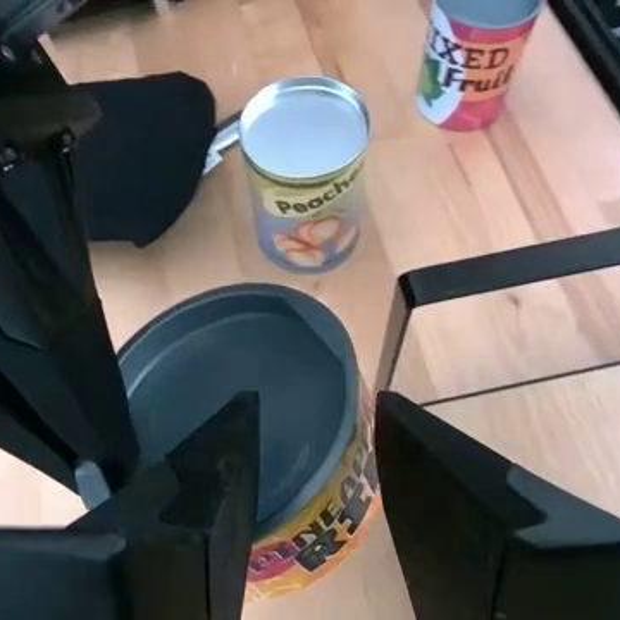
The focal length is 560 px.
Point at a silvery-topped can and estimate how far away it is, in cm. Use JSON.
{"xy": [305, 117], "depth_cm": 29.1}
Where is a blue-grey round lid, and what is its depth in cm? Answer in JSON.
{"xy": [252, 338], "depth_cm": 12.9}
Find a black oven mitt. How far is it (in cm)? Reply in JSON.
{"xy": [142, 154], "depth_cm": 37.4}
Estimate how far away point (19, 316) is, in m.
0.100
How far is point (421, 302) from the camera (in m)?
0.150
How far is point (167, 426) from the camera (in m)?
0.129
